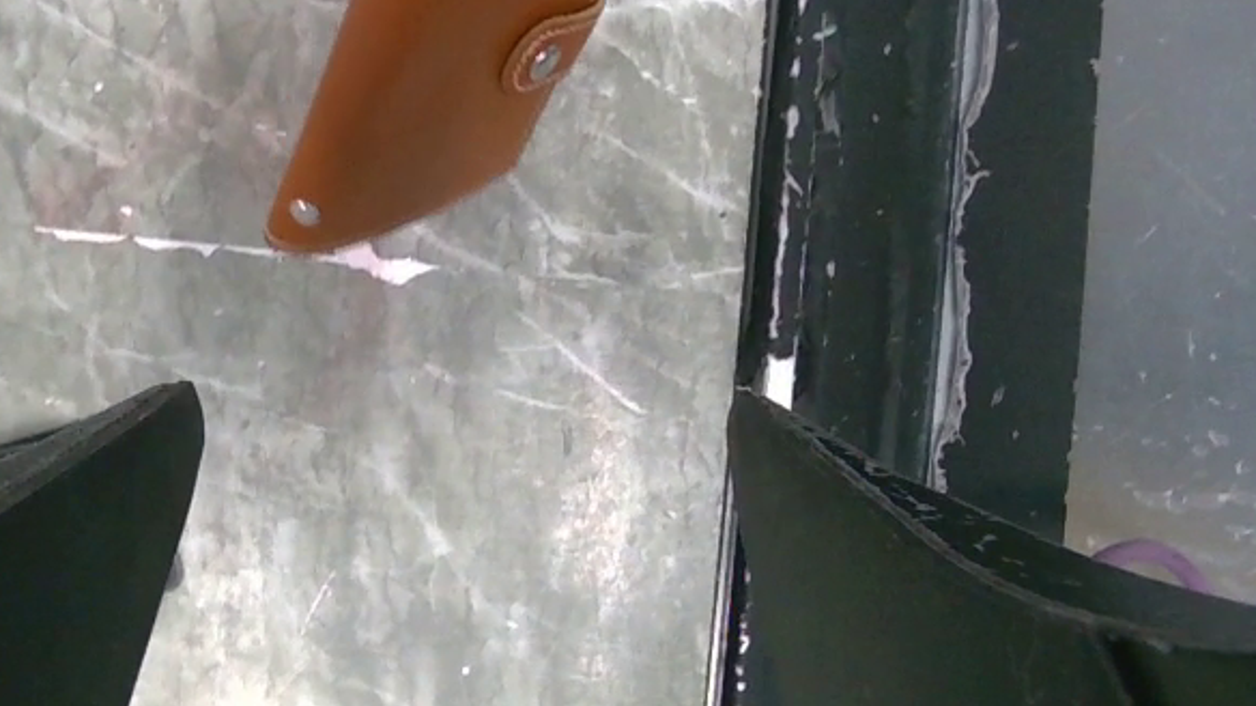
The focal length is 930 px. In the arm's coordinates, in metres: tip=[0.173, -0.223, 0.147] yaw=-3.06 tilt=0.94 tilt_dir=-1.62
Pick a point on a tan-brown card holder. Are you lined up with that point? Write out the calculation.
Tan-brown card holder: at (461, 29)
Where the gripper would land if lowered vertically: (405, 375)
Offset right in the image ≈ 0.003 m
Offset up in the image ≈ 0.072 m
Image right, in the arm's axes = (cos(yaw), sin(yaw)) = (cos(-3.06), sin(-3.06)) = (-0.997, -0.082)
Image up, in the arm's axes = (-sin(yaw), cos(yaw)) = (0.082, -0.997)
Move = offset right * image right + offset up * image up = 0.003 * (-0.997, -0.082) + 0.072 * (0.082, -0.997) = (0.003, -0.072) m
New position = tip + move = (0.173, -0.223) + (0.003, -0.072) = (0.176, -0.295) m
Length of the move = sqrt(0.003^2 + (-0.072)^2) = 0.072 m
Lined up (within 0.02 m)? 0.072 >= 0.02, so no
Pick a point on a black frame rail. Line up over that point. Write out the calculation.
Black frame rail: at (859, 212)
Where the gripper would land if lowered vertically: (405, 375)
Offset right in the image ≈ 0.152 m
Offset up in the image ≈ 0.055 m
Image right, in the arm's axes = (cos(yaw), sin(yaw)) = (cos(-3.06), sin(-3.06)) = (-0.997, -0.082)
Image up, in the arm's axes = (-sin(yaw), cos(yaw)) = (0.082, -0.997)
Move = offset right * image right + offset up * image up = 0.152 * (-0.997, -0.082) + 0.055 * (0.082, -0.997) = (-0.147, -0.067) m
New position = tip + move = (0.173, -0.223) + (-0.147, -0.067) = (0.026, -0.290) m
Length of the move = sqrt((-0.147)^2 + (-0.067)^2) = 0.162 m
Lined up before the move (within 0.02 m)? 0.162 >= 0.02, so no
